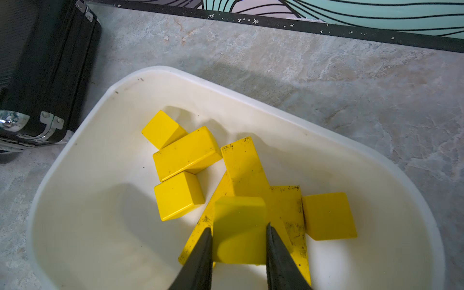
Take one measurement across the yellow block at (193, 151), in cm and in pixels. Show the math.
True size ≈ 6.0 cm
Edge pixels: (157, 171), (215, 141)
Size in the image = √((215 - 157)² + (171 - 141)²) = 65 px
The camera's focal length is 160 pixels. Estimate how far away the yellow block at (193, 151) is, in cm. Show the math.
Distance from the camera = focal length × true size / size in the image = 160 × 6.0 / 65 = 14.8 cm
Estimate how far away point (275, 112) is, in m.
0.114
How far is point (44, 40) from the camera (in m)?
0.192
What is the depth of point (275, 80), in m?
0.198
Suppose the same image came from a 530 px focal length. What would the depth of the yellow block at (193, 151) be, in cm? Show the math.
Distance from the camera = focal length × true size / size in the image = 530 × 6.0 / 65 = 48.9 cm
